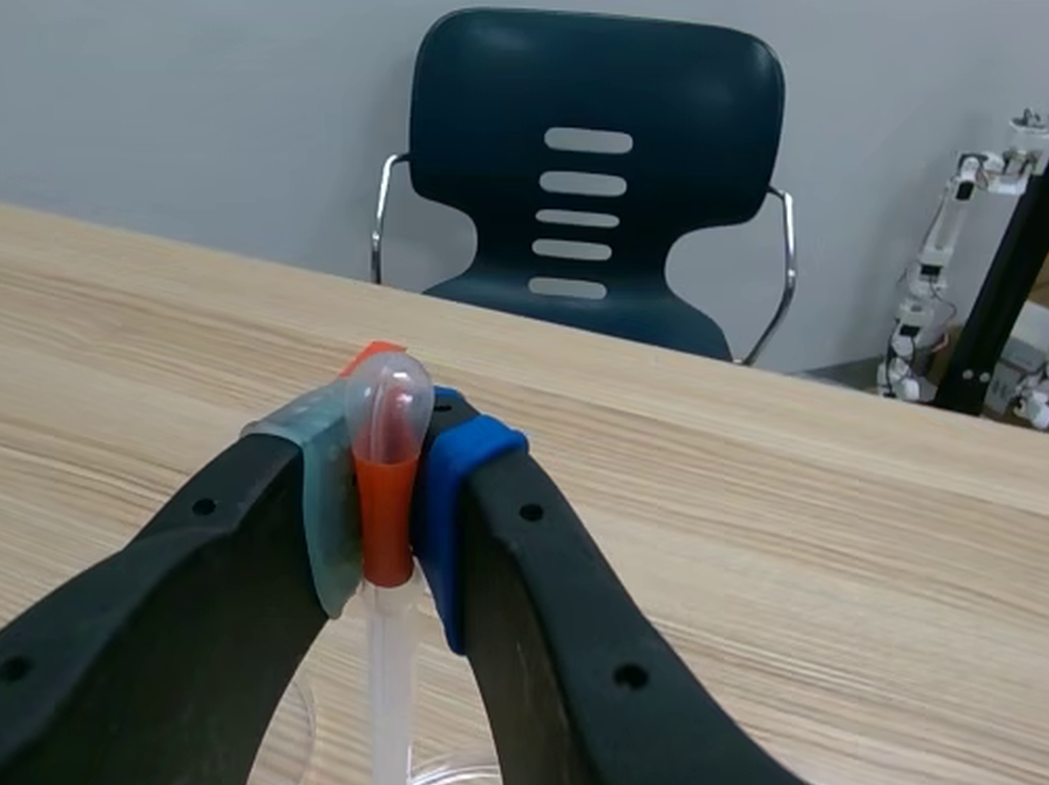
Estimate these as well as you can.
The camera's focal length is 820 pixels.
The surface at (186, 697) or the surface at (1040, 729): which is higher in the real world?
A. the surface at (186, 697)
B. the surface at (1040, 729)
A.
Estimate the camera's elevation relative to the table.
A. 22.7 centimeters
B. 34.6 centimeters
A.
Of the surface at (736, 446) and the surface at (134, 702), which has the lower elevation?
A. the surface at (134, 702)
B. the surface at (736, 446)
B.
